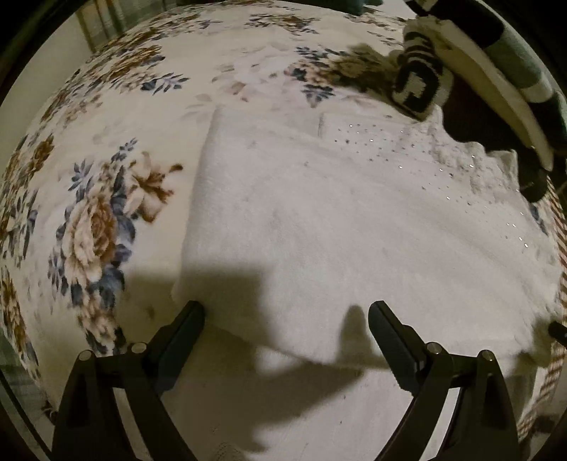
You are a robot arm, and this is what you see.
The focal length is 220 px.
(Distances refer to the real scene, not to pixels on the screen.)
The segment joining the point at (x=231, y=355) and the point at (x=158, y=216) has a length of 13 cm.
Measured in 3D, the distance from the point at (x=248, y=328) to the point at (x=159, y=86) is 36 cm.
The point at (x=236, y=241) lies at roughly 15 cm from the camera.
The point at (x=158, y=216) has a depth from the camera of 17 cm.
The point at (x=365, y=300) is at a depth of 15 cm.
